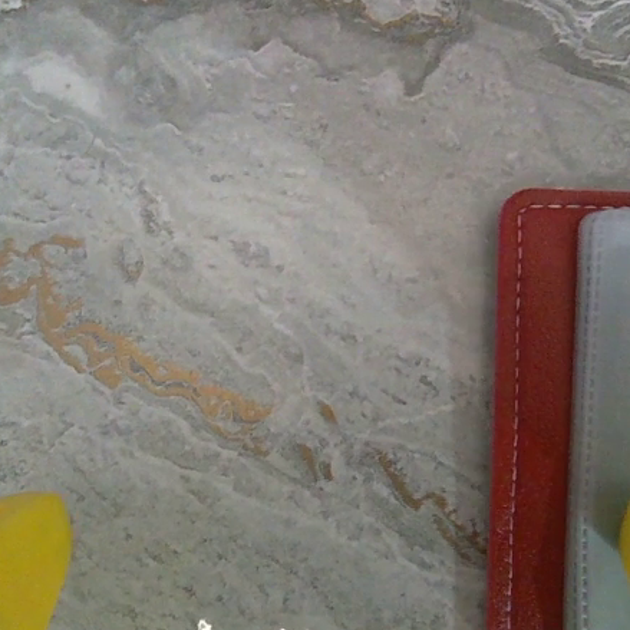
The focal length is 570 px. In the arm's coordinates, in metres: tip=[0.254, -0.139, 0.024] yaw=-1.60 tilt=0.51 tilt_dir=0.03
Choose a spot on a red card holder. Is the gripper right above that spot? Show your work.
Red card holder: at (540, 218)
Spot straight below the gripper: (345, 506)
Gap right in the picture ≈ 0.035 m
Gap up in the picture ≈ 0.052 m
Picture right, in the arm's axes = (cos(yaw), sin(yaw)) = (cos(-1.60), sin(-1.60)) = (-0.029, -1.000)
Picture up, in the arm's axes = (-sin(yaw), cos(yaw)) = (1.000, -0.029)
Move = gap right · picture right + gap up · picture up = 0.035 · (-0.029, -1.000) + 0.052 · (1.000, -0.029) = (0.051, -0.037) m
Goal = tip + move = (0.254, -0.139) + (0.051, -0.037) = (0.305, -0.176) m
Distance to move = √(0.051² + (-0.037)²) = 0.063 m
Lined up (within 0.02 m)? 0.063 ≥ 0.02, so no
